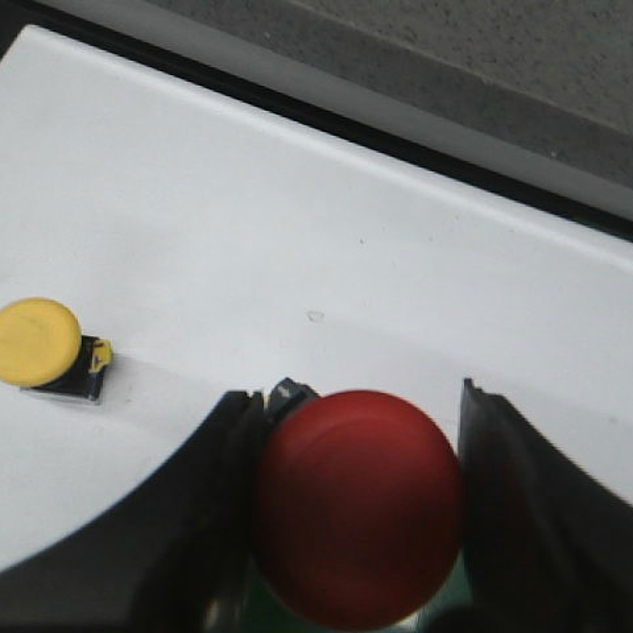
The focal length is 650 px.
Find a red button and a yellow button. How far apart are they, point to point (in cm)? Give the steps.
Red button: at (358, 521), depth ≈ 10.3 cm
Yellow button: at (37, 347), depth ≈ 26.9 cm
Gap in the image plane ≈ 13.3 cm
Depth gap = 26.9 − 10.3 = 16.6 cm
Distance = √(gap in the image plane² + depth gap²) = √(13.3² + 16.6²) = 21.3 cm
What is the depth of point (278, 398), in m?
0.163
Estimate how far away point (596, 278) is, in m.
0.402
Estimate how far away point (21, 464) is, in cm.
31.9
